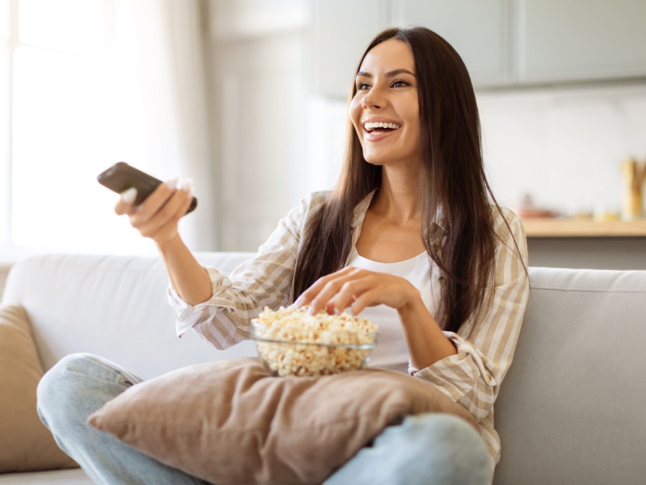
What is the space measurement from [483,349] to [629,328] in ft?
0.96

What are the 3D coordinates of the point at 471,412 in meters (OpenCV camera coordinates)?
(0.25, 0.29, 1.36)

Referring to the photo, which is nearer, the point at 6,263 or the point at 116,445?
the point at 116,445

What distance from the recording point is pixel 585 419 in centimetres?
146

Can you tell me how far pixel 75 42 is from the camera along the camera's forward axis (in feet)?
12.2

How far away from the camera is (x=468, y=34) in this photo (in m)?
3.68

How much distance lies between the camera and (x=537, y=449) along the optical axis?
1.48 m

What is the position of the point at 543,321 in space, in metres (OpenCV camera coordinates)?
(0.43, 0.15, 1.55)

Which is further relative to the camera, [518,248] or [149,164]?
[149,164]

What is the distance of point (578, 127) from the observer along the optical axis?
3816mm

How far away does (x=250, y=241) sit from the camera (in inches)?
178

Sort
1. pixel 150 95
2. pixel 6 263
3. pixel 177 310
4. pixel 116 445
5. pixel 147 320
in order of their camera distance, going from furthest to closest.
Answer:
pixel 150 95 → pixel 6 263 → pixel 147 320 → pixel 177 310 → pixel 116 445

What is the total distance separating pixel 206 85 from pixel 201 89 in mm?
288

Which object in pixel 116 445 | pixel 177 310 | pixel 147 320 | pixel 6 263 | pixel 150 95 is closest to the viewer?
pixel 116 445

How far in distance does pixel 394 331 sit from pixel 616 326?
0.41 m

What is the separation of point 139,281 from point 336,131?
8.30 ft

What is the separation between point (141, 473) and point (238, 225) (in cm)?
348

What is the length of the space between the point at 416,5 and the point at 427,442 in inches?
125

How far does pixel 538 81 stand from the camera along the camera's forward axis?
362cm

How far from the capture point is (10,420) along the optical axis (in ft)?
5.56

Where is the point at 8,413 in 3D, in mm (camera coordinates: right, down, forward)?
(-690, 376, 1701)

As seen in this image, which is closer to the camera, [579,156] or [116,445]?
[116,445]

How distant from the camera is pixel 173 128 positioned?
4004mm
